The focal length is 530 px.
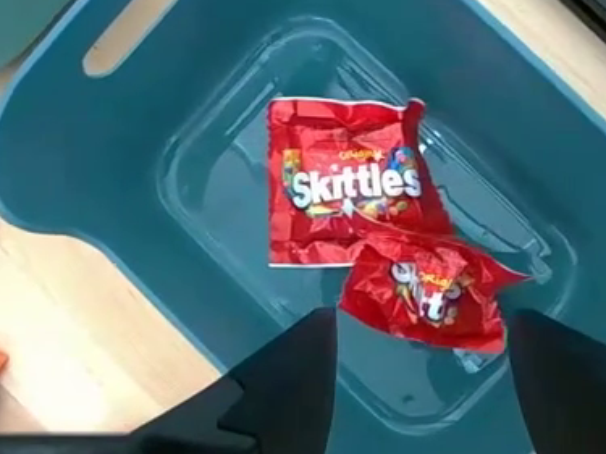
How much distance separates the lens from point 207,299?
0.704 ft

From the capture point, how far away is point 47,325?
26.0 cm

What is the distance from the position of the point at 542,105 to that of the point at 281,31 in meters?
0.120

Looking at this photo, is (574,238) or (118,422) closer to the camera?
(574,238)

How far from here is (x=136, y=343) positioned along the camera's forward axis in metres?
0.251

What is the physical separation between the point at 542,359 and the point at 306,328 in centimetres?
4.1

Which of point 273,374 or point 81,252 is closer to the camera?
point 273,374

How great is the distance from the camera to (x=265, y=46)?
0.229 metres

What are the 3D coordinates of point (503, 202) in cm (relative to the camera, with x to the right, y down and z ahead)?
(8.4, -1.0, 21.1)

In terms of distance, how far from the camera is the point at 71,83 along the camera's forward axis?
0.600 feet

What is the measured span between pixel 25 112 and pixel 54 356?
129mm

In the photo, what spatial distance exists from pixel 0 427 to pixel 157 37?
0.197 m

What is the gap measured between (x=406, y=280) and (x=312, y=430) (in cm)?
11.9

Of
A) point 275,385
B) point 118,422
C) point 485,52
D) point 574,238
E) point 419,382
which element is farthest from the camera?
point 118,422

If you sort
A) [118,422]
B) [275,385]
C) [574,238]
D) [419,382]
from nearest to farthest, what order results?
[275,385], [574,238], [419,382], [118,422]

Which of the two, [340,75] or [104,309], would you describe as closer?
[340,75]

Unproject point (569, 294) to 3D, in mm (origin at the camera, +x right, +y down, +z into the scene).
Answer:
(110, 28, 202)

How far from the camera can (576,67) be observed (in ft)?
0.687

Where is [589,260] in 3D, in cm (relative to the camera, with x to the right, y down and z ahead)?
(11.3, 1.3, 19.3)

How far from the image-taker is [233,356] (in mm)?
195

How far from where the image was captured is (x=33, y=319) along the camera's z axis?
0.857 ft

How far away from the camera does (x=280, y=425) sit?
0.066 m

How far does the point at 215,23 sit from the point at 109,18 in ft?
0.146
